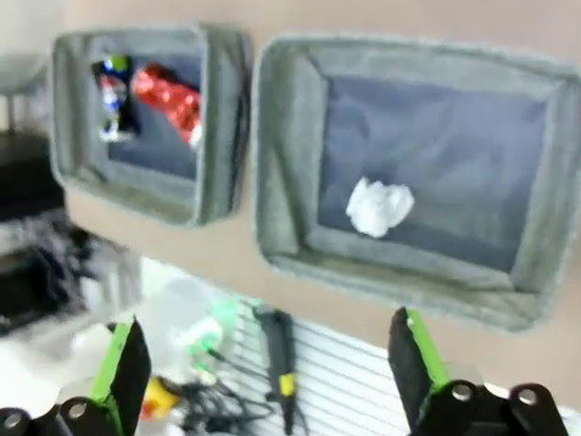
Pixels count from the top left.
Prompt: Say the depth of the paper ball at (379,207).
A) 0.24 m
B) 0.40 m
Response: B)

Prompt: Determine whether the paper ball at (379,207) is narrower than 0.02 m.
A) Yes
B) No
Response: B)

